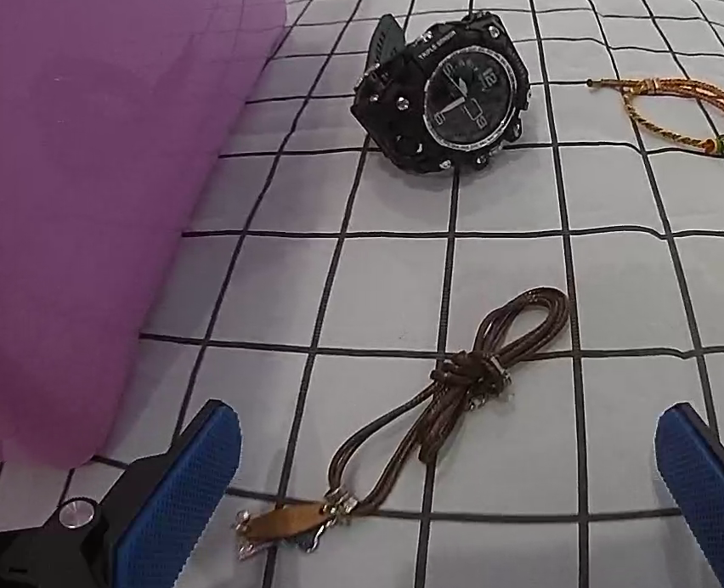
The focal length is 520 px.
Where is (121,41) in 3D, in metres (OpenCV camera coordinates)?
(-0.077, -0.075, 0.135)

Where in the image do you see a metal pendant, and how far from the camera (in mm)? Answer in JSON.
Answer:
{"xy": [287, 525], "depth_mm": 126}

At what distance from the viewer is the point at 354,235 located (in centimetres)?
18.5

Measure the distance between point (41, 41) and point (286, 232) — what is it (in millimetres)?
113

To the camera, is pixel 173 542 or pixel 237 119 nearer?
pixel 173 542

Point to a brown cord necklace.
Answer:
(449, 387)

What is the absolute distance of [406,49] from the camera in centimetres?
16.5

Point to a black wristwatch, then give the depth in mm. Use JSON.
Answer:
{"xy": [449, 104], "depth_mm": 173}

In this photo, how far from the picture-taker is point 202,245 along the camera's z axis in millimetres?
198

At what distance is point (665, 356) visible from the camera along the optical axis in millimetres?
132

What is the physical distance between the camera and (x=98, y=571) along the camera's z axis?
0.065 meters

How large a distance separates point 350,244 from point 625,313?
0.095m

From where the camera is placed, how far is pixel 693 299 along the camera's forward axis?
0.458 ft

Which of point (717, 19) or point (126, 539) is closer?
point (126, 539)

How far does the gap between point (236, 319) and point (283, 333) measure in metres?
0.019

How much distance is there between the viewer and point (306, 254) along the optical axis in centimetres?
18.4

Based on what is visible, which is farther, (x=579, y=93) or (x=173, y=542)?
(x=579, y=93)

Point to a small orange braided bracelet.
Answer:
[687,109]

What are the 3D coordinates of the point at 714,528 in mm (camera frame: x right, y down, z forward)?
(62, 45, 73)

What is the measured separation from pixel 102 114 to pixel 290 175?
92 mm

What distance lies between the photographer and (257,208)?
0.205 metres
